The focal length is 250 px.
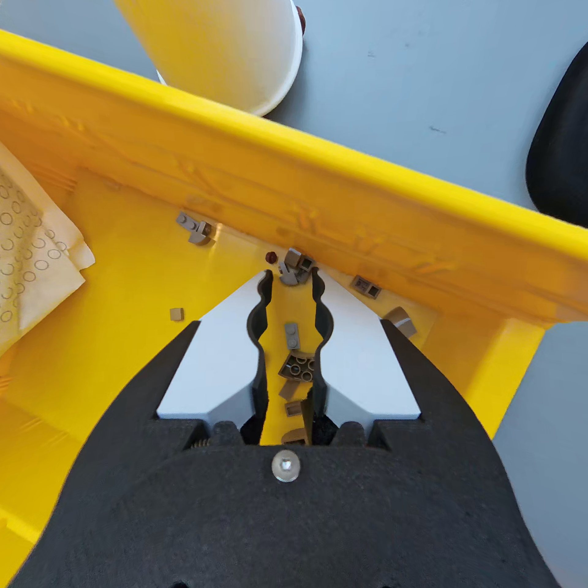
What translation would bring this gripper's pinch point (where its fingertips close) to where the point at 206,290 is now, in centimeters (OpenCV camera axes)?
(-5.8, 1.2, 1.2)

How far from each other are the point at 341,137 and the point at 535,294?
13.4 cm

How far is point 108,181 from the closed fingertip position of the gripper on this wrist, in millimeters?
144

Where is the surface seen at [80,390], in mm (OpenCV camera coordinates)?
(-153, 70, 177)

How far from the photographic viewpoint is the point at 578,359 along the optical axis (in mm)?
142

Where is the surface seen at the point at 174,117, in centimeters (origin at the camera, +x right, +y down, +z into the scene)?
(-3.1, -4.5, 6.3)

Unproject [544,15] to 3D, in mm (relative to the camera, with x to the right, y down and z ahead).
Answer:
(141, -157, 139)

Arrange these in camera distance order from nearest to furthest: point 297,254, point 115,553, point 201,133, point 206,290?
point 115,553 → point 201,133 → point 297,254 → point 206,290

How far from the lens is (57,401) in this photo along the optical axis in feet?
0.589

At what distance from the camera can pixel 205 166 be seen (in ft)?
0.276

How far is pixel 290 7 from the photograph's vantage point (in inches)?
4.84

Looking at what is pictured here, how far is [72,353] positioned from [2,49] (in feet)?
0.579

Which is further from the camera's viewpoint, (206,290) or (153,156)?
(206,290)

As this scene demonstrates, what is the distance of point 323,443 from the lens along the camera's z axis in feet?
0.485

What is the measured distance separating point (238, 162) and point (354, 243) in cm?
4.9

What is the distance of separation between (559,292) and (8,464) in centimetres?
27.9

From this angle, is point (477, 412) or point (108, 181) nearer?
point (477, 412)

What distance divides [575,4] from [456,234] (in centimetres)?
20.1

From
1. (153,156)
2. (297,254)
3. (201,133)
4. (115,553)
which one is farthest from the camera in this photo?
(297,254)

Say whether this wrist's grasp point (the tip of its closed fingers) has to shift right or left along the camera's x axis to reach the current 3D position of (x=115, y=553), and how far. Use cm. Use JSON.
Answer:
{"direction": "left", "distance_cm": 2.8}

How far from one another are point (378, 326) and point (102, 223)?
0.194m

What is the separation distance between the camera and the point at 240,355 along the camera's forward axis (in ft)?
0.263

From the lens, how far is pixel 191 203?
0.467 feet

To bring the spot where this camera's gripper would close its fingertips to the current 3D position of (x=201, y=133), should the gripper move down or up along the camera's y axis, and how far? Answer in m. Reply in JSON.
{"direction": "up", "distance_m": 0.028}

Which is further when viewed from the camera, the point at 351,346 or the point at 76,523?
the point at 351,346

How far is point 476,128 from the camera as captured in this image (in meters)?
0.145

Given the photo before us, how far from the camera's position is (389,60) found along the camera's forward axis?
0.150 m
